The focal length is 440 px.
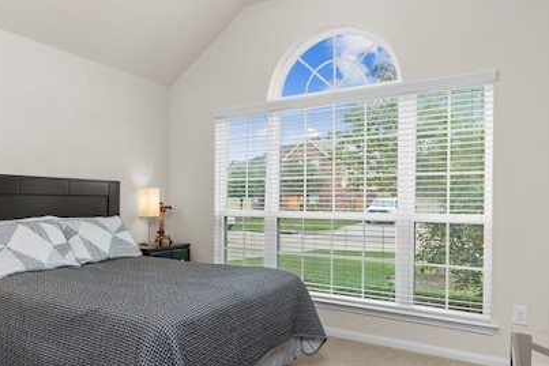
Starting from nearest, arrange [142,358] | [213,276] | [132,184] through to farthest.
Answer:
1. [142,358]
2. [213,276]
3. [132,184]

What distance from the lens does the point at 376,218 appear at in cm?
363

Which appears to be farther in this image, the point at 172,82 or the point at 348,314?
the point at 172,82

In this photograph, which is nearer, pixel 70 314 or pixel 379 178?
pixel 70 314

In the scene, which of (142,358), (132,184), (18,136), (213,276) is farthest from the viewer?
(132,184)

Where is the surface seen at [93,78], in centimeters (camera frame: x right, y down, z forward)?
(-168, -97, 393)

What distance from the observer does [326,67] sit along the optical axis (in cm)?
397

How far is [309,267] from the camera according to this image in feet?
13.0

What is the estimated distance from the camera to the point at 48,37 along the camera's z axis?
11.3ft

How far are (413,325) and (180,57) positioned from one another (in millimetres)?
3295

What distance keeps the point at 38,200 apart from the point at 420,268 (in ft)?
10.1

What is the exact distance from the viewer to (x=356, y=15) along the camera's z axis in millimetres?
3750

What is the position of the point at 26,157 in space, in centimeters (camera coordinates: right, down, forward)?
(-200, -21, 336)

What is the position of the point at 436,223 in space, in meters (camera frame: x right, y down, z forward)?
(1.21, 0.32, 3.43)

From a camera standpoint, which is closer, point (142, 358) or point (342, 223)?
point (142, 358)

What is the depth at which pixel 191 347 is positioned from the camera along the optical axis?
6.09 ft

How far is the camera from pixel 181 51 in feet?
14.4

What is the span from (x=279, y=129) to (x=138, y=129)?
1470 millimetres

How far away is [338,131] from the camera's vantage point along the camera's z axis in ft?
12.6

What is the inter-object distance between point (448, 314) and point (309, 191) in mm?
1462

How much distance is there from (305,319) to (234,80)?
246 cm

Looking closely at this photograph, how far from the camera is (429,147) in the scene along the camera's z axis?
11.3 feet

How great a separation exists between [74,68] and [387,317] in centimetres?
340
